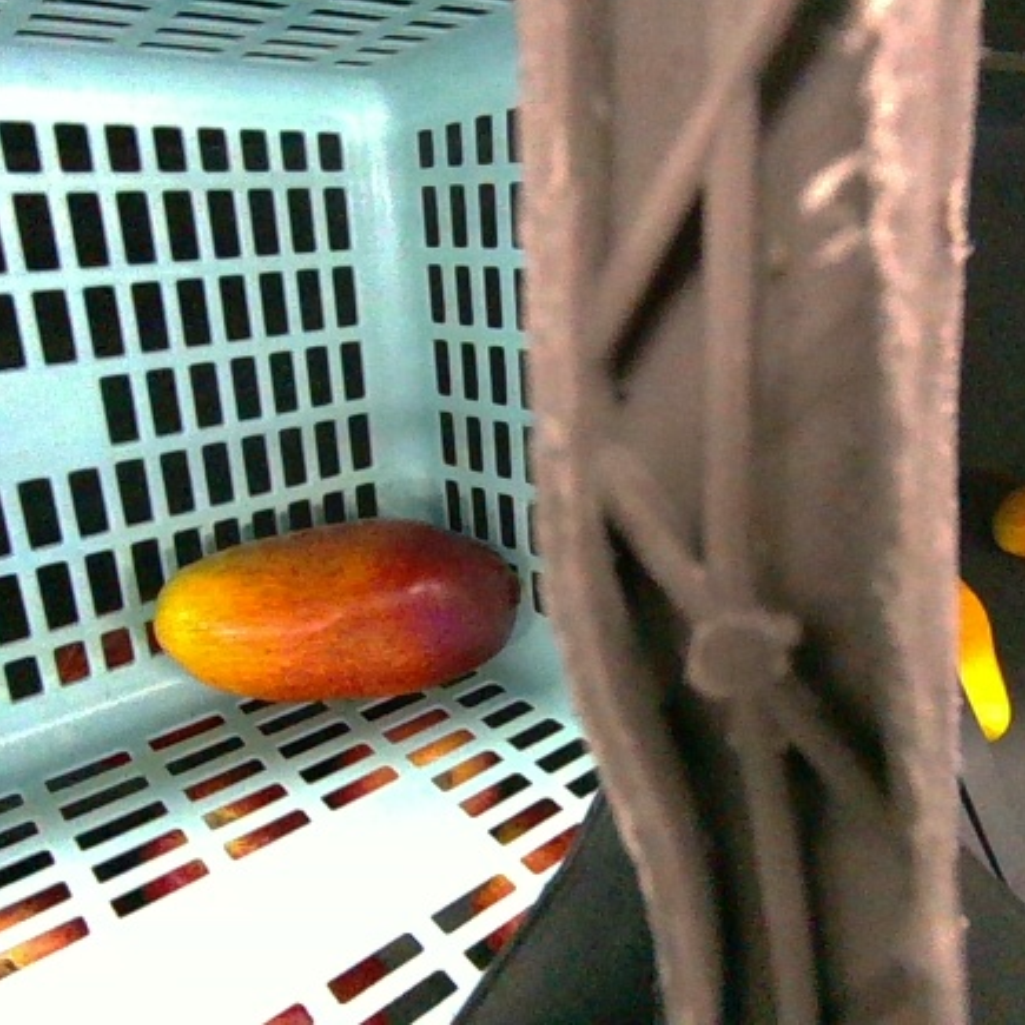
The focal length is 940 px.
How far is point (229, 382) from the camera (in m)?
0.300
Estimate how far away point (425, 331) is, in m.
0.325
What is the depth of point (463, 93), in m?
0.280
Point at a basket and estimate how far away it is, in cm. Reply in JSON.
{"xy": [201, 276], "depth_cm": 28.9}
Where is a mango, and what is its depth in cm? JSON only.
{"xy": [354, 611], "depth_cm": 29.5}
